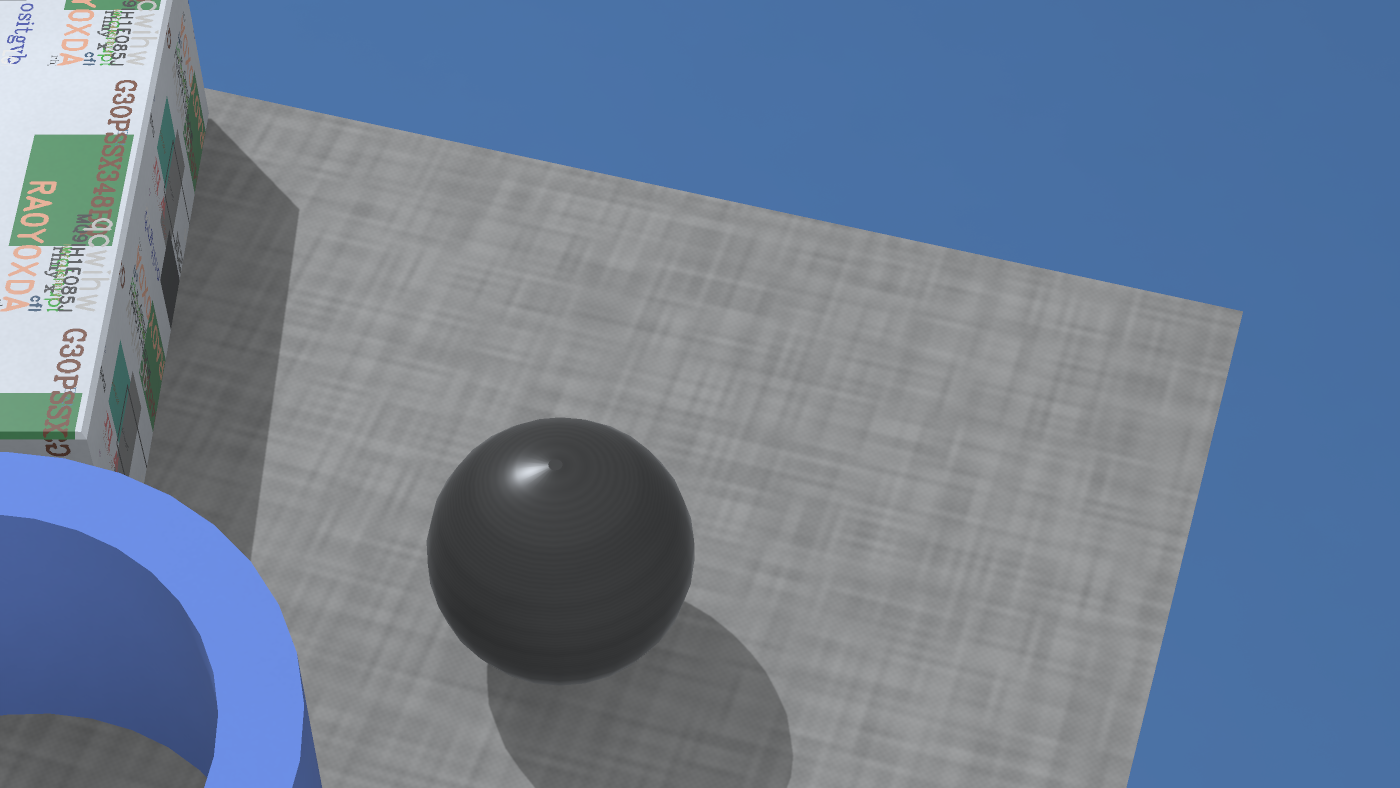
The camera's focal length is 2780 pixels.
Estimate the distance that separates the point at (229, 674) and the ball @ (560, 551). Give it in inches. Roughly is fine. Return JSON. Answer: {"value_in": 2}
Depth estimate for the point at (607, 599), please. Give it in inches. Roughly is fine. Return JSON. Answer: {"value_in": 16}
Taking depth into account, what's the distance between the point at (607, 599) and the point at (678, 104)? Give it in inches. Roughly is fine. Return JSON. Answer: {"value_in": 43}
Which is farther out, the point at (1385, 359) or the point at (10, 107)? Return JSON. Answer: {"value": "point at (1385, 359)"}
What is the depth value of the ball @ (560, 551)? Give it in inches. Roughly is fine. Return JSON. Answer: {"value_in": 16}
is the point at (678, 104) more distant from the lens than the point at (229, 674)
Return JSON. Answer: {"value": true}
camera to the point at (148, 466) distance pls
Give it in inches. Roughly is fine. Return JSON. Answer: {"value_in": 18}
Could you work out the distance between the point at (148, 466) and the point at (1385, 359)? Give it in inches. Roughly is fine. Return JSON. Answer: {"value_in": 39}
